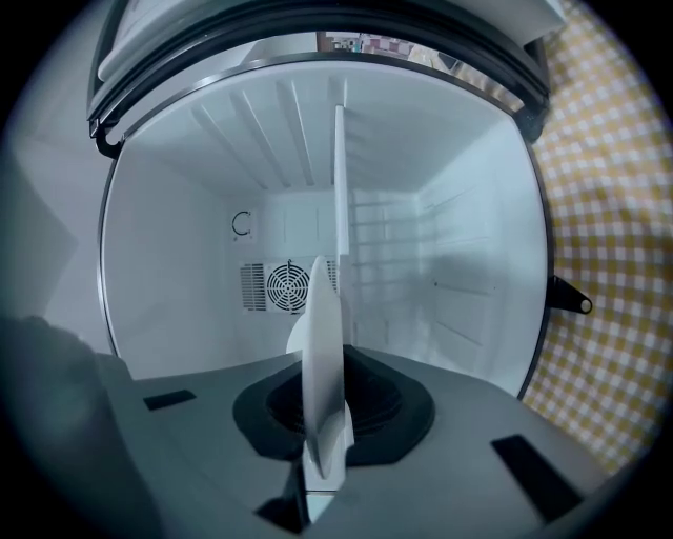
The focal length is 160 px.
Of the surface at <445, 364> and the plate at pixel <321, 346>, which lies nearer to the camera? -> the plate at pixel <321, 346>
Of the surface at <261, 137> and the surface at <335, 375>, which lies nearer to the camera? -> the surface at <335, 375>
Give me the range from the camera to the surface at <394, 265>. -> roughly 27.5 cm
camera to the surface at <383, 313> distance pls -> roughly 28.0 cm
